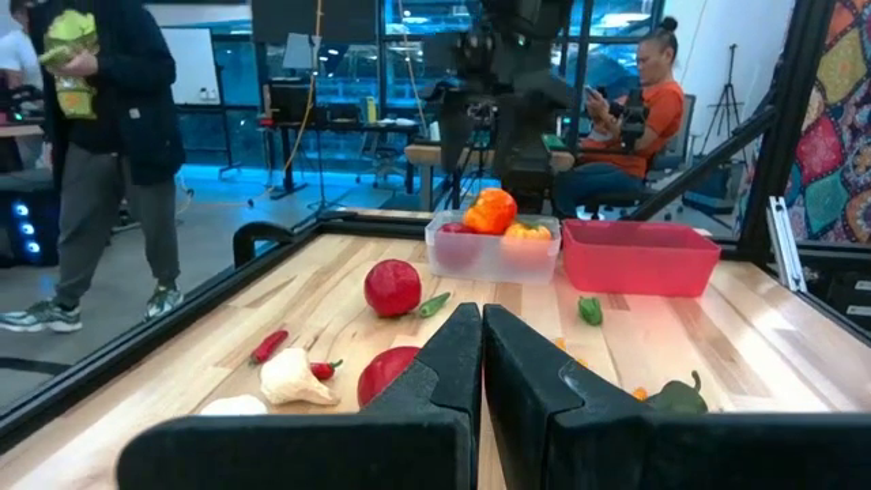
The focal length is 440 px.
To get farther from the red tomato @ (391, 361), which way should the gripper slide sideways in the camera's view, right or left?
Right.
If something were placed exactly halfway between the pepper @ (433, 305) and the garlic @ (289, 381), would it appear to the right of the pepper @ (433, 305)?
No.
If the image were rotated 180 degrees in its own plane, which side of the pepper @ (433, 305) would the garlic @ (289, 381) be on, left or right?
Right.
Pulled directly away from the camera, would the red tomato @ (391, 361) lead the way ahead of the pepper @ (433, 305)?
No.
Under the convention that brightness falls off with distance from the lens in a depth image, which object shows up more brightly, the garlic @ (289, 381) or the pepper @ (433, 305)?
The garlic.
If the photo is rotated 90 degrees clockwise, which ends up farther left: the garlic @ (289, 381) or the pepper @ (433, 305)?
The garlic.
